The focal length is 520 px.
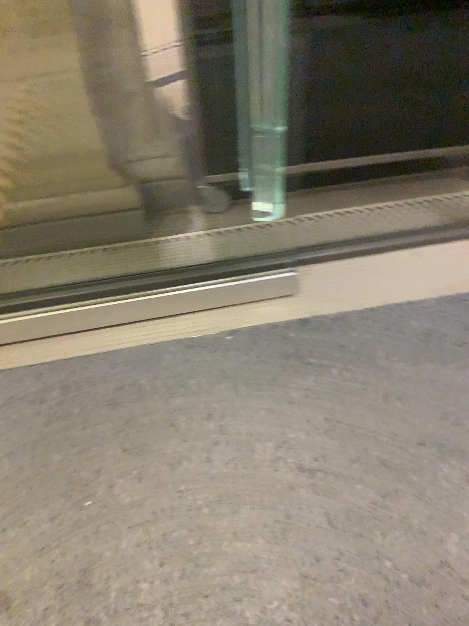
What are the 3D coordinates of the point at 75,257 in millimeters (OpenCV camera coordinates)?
(-648, -204, 2123)

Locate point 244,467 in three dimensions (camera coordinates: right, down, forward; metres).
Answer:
(0.03, 0.44, 1.42)

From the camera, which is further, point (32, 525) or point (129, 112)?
point (129, 112)

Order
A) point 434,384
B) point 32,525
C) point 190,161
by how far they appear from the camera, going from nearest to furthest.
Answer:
point 32,525 < point 434,384 < point 190,161

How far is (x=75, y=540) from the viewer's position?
130 cm

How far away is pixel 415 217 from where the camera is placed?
219 centimetres

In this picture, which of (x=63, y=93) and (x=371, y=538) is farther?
(x=63, y=93)

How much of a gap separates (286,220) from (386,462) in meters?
1.16

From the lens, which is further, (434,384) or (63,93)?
(63,93)

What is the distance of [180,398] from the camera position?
5.19 feet

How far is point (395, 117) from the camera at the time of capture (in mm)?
2008

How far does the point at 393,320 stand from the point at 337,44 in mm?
982

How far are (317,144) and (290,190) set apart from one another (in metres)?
0.30

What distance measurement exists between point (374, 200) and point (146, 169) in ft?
3.25

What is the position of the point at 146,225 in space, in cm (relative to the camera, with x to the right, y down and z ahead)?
(-36, -34, 217)

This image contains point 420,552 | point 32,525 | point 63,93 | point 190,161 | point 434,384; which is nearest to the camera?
point 420,552

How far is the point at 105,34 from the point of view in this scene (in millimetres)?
1710

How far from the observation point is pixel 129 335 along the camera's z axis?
177 cm

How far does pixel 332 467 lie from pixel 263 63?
1.38 m

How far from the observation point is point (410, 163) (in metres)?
2.18

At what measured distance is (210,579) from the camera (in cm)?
122

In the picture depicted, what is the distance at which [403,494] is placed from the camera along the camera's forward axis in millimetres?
1340

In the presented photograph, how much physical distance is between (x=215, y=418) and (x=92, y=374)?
435 millimetres
